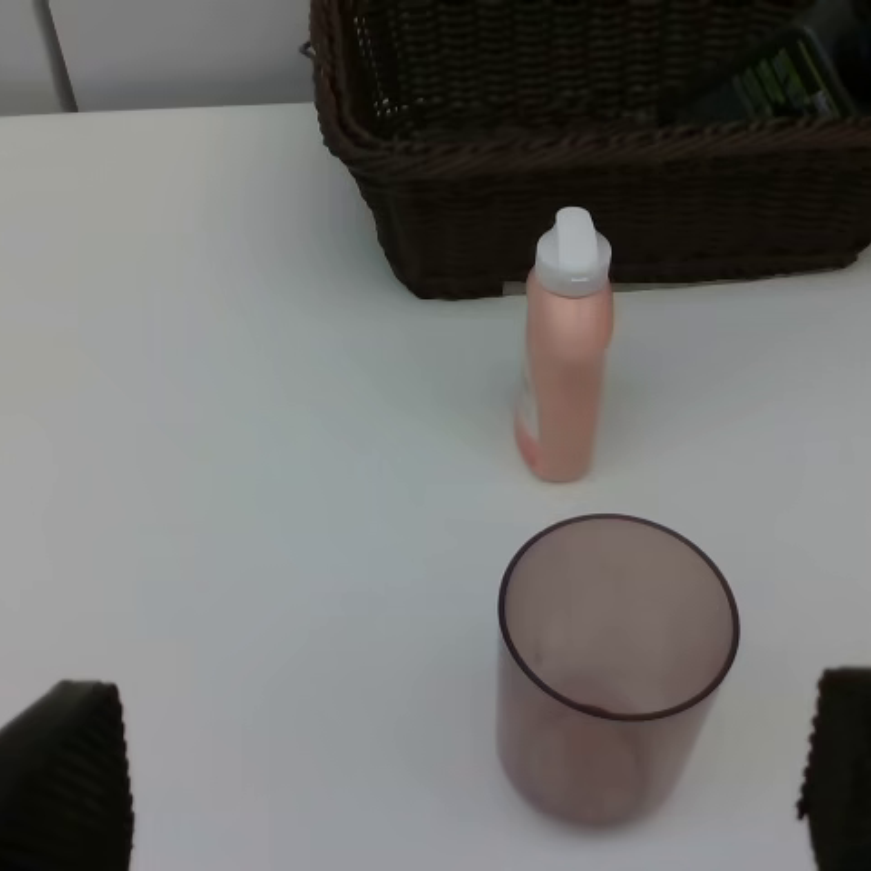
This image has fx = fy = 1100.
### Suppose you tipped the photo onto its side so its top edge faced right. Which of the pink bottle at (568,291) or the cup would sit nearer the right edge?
the pink bottle

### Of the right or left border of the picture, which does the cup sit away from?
left

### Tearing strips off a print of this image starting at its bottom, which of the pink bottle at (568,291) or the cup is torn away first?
the cup

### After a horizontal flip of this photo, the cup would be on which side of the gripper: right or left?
left

